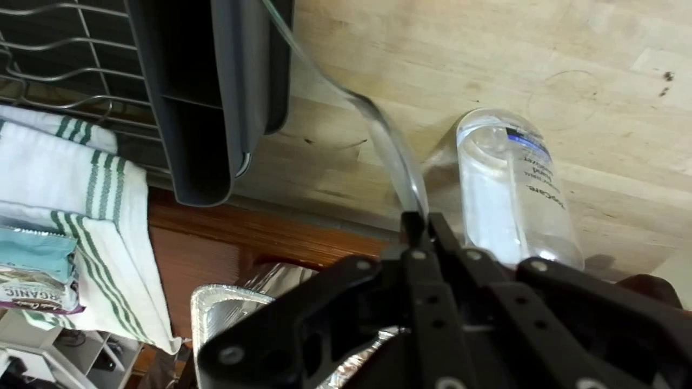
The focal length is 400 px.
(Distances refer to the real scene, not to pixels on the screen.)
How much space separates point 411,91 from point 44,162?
1.156 ft

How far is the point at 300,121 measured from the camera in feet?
1.496

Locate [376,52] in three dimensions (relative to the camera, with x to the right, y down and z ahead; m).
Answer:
(0.028, -0.141, 0.389)

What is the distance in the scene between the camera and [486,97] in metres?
0.406

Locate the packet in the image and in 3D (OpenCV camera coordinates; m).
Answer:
(35,270), at (-0.283, 0.068, 0.360)

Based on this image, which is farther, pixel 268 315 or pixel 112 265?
pixel 112 265

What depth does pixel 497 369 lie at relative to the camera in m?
0.083

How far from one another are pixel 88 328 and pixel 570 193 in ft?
2.099

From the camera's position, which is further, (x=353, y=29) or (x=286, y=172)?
(x=286, y=172)

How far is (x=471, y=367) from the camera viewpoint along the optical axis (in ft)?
0.241

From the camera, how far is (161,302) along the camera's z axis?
47.2 cm

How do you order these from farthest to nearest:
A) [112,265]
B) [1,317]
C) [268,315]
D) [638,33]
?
[1,317]
[112,265]
[638,33]
[268,315]

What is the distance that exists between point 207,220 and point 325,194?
0.627ft

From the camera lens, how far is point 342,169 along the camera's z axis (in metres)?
0.500

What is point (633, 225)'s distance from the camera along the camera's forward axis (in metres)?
0.500

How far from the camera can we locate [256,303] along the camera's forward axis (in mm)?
332

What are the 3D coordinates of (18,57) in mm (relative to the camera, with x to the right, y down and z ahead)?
(-319, -134, 385)

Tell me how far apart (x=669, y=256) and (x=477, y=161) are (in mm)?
332
